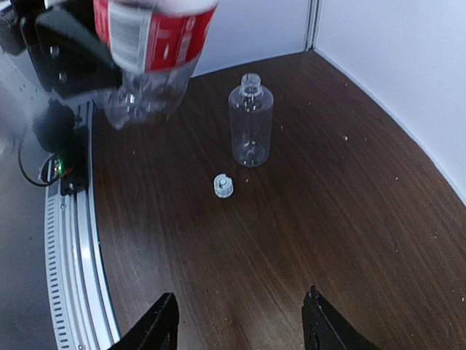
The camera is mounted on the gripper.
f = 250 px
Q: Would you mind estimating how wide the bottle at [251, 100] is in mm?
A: 64 millimetres
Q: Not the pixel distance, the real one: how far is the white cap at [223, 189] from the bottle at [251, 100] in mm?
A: 153 millimetres
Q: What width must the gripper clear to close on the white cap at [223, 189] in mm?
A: 31 millimetres
